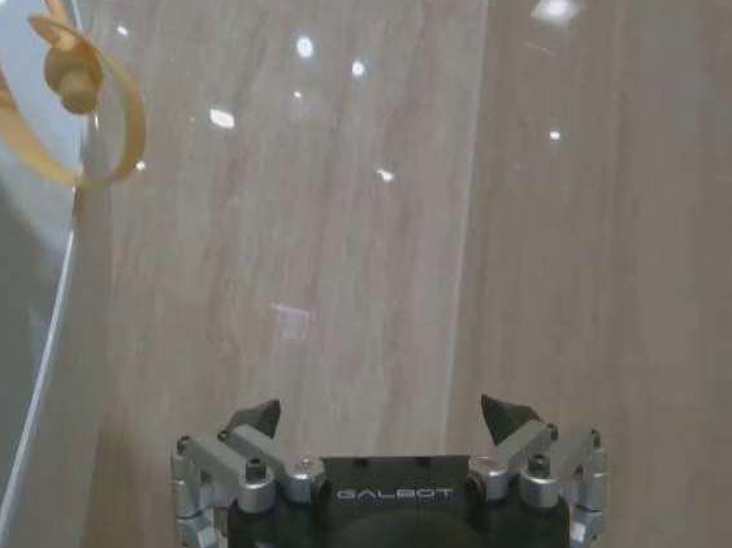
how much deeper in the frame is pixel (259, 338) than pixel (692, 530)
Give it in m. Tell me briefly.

0.219 m farther.

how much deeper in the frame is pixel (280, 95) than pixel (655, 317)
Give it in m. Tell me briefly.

0.225 m farther.

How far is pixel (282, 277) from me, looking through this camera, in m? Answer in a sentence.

I'd say 0.483 m.

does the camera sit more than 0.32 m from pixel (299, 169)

Yes.

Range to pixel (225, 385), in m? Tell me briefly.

0.449 m or so.

